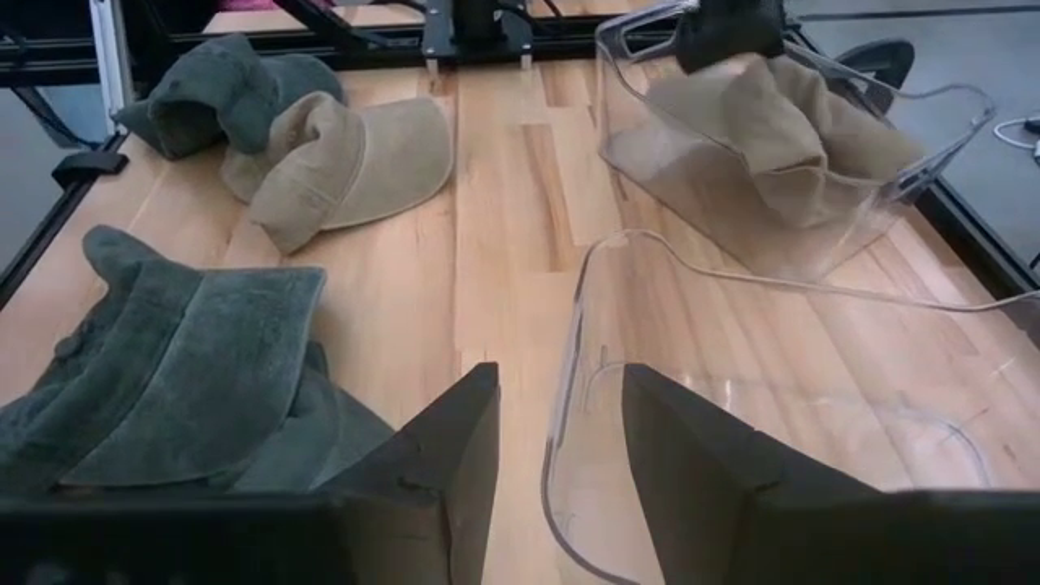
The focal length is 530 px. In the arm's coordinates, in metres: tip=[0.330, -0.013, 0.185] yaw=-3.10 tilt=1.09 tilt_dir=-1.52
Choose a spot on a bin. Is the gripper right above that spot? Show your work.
Bin: at (844, 179)
Where the gripper would land: below the picture
Error right in the picture ~ 0.211 m
Error up in the picture ~ 0.242 m
Picture right, in the arm's axes = (cos(yaw), sin(yaw)) = (cos(-3.10), sin(-3.10)) = (-0.999, -0.042)
Picture up, in the arm's axes = (-sin(yaw), cos(yaw)) = (0.042, -0.999)
Move = error right * picture right + error up * picture up = 0.211 * (-0.999, -0.042) + 0.242 * (0.042, -0.999) = (-0.201, -0.251) m
Goal = tip + move = (0.330, -0.013) + (-0.201, -0.251) = (0.129, -0.264) m
Distance to move = sqrt((-0.201)**2 + (-0.251)**2) = 0.322 m
Lined up (within 0.02 m)? 0.322 >= 0.02, so no
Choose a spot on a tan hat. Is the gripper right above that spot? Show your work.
Tan hat: at (764, 121)
Where the gripper would land: below the picture
Error right in the picture ~ 0.157 m
Error up in the picture ~ 0.273 m
Picture right, in the arm's axes = (cos(yaw), sin(yaw)) = (cos(-3.10), sin(-3.10)) = (-0.999, -0.042)
Picture up, in the arm's axes = (-sin(yaw), cos(yaw)) = (0.042, -0.999)
Move = error right * picture right + error up * picture up = 0.157 * (-0.999, -0.042) + 0.273 * (0.042, -0.999) = (-0.145, -0.279) m
Goal = tip + move = (0.330, -0.013) + (-0.145, -0.279) = (0.185, -0.292) m
Distance to move = sqrt((-0.145)**2 + (-0.279)**2) = 0.314 m
Lined up (within 0.02 m)? 0.314 >= 0.02, so no
